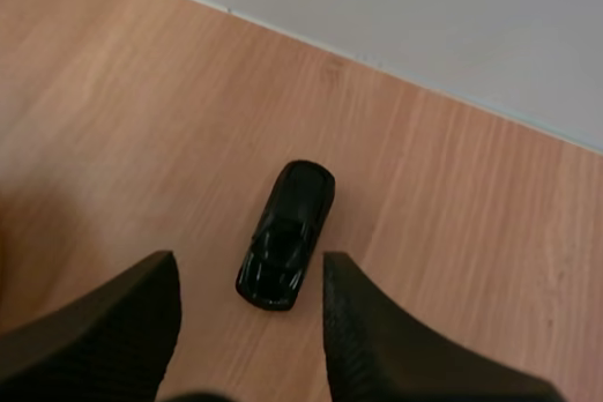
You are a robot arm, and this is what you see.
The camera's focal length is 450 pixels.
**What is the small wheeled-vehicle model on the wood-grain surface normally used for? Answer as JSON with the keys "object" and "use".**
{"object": "toy car", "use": "play or display"}

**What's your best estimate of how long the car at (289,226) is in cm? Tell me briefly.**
I'd guess 6.7 centimetres.

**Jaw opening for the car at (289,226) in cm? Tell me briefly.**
I'd put it at 2.7 centimetres.

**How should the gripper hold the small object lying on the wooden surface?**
Gently, by its two long sides.

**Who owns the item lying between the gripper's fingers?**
The photo can't tell us that.

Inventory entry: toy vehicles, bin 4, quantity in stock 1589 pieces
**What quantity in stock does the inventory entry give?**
1589 pieces

